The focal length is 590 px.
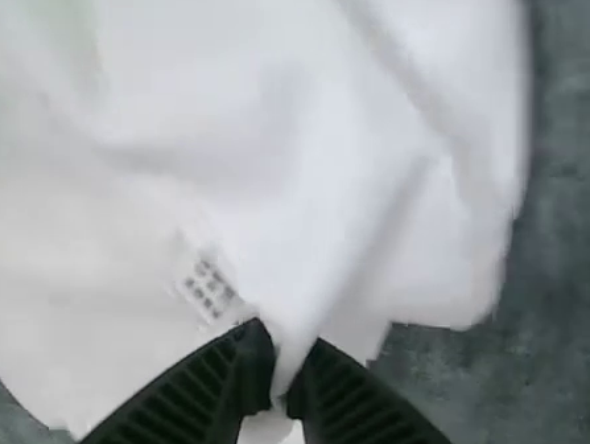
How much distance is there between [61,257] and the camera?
14.9cm

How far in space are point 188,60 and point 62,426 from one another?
117 mm

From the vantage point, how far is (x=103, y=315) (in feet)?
0.506

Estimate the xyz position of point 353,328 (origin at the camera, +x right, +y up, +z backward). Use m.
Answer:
(0.014, -0.026, -0.147)

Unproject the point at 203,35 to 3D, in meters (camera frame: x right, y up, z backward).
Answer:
(-0.019, 0.039, -0.128)

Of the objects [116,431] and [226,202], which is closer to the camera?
[116,431]

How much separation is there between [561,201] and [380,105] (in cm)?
5.3

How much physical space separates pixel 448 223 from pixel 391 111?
0.100 ft

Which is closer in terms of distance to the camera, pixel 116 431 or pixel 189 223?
pixel 116 431

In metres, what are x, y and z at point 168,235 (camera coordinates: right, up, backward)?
(-0.031, -0.003, -0.145)

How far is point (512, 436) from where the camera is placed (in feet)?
0.581

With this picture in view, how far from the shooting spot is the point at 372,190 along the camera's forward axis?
0.441 ft

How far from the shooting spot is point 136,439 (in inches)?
3.65

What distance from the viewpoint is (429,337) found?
0.163 meters

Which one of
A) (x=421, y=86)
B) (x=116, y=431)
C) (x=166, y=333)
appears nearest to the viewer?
(x=116, y=431)

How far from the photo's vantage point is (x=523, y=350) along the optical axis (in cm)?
16.4

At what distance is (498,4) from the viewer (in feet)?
0.405

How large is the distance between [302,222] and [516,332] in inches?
2.77

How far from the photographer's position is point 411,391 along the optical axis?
17.2 centimetres

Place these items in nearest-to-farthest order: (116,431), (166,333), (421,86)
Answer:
(116,431), (421,86), (166,333)

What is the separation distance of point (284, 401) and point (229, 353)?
1.6cm

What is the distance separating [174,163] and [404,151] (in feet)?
0.171

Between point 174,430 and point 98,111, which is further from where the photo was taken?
point 98,111
